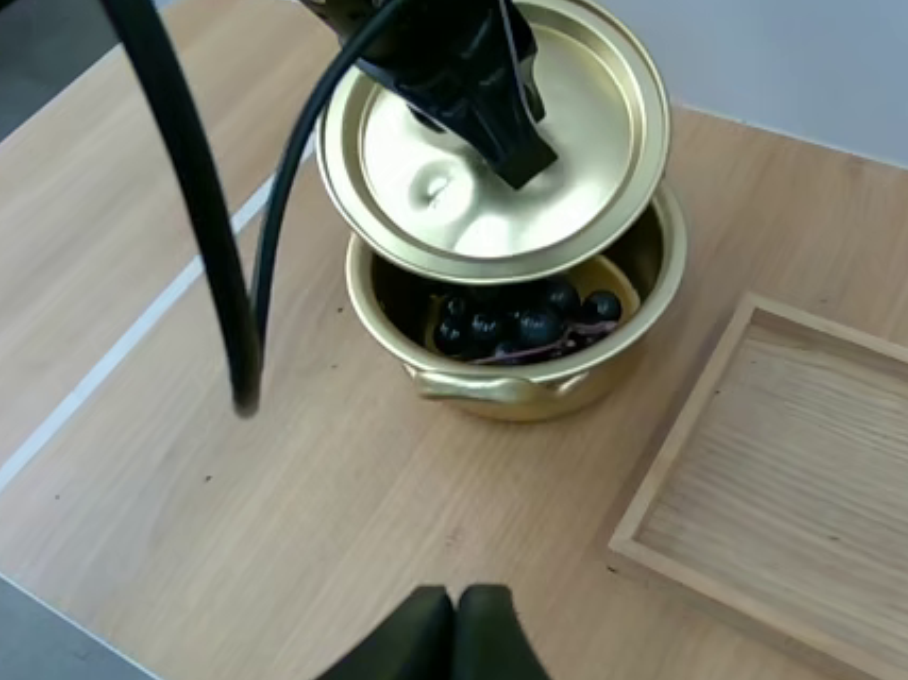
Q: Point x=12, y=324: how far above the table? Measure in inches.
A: 0.0 inches
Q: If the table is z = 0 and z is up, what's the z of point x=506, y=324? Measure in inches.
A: 2.3 inches
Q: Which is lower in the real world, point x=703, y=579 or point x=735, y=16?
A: point x=703, y=579
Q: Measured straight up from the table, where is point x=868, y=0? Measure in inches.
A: 3.9 inches
